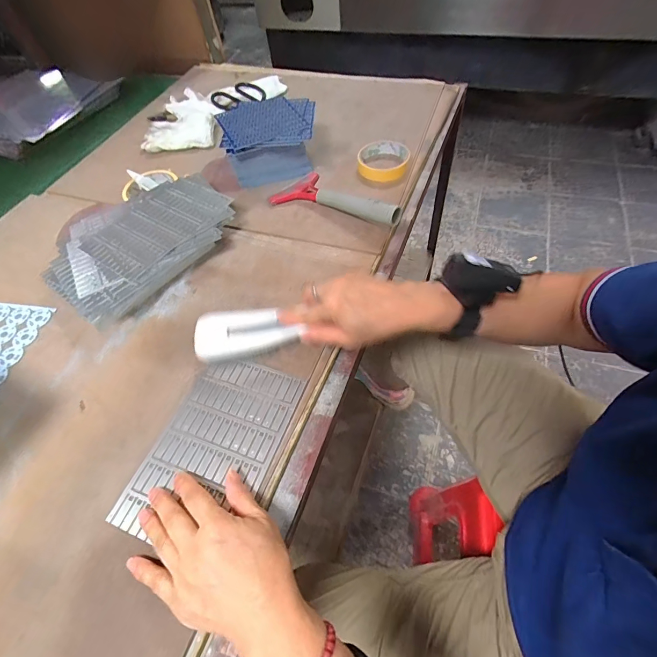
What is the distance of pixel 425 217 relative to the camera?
5.331 feet

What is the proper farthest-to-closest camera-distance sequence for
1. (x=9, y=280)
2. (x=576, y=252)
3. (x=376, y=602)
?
(x=576, y=252) → (x=9, y=280) → (x=376, y=602)

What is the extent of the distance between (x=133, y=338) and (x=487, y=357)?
45.2 cm

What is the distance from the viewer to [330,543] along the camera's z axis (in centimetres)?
72.7

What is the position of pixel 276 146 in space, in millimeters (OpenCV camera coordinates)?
(-82, -287, 570)

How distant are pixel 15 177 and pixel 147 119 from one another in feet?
1.026

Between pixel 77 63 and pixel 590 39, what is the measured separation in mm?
1776

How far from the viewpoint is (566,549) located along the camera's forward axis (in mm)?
281

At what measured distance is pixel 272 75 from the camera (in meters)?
0.864

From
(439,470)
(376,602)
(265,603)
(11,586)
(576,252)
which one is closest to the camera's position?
(265,603)

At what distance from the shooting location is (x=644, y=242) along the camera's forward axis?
154.7 cm

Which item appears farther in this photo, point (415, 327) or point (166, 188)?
point (166, 188)

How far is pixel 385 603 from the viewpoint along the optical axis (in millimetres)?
453

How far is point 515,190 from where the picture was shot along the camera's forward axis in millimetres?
1711

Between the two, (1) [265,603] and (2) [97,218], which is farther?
(2) [97,218]

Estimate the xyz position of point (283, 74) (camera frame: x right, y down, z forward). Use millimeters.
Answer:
(-106, -598, 850)

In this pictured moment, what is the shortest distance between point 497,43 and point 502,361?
1.562 meters

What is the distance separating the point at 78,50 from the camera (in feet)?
3.481

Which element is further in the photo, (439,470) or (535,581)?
(439,470)

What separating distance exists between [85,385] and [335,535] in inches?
22.23

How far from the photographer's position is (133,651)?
278mm

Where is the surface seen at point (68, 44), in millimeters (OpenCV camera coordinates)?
(-759, -828, 1053)

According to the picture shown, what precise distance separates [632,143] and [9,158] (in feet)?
8.421
